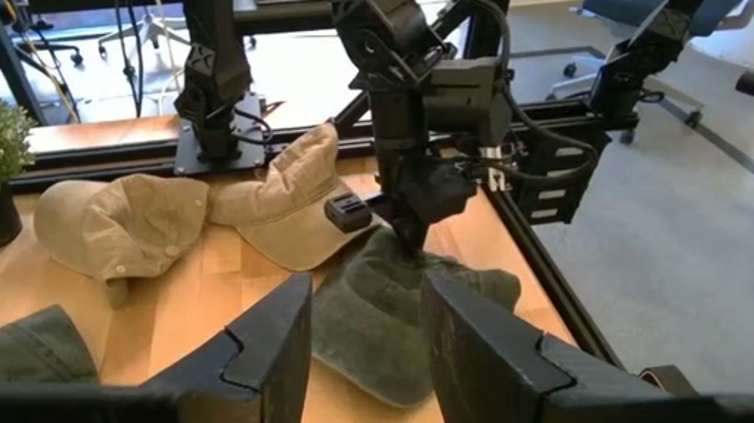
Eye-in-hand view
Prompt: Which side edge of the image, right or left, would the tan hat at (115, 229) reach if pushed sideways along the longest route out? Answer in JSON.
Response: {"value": "right"}

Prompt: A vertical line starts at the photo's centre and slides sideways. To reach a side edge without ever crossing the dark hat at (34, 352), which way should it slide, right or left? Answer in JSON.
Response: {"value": "right"}

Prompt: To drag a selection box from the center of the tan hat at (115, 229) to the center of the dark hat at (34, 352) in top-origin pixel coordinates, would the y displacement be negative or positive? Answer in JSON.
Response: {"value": "positive"}

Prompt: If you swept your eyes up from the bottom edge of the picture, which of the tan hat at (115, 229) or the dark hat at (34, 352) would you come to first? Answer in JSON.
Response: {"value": "the dark hat"}

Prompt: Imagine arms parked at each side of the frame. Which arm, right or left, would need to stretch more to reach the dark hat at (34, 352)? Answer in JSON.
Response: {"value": "right"}

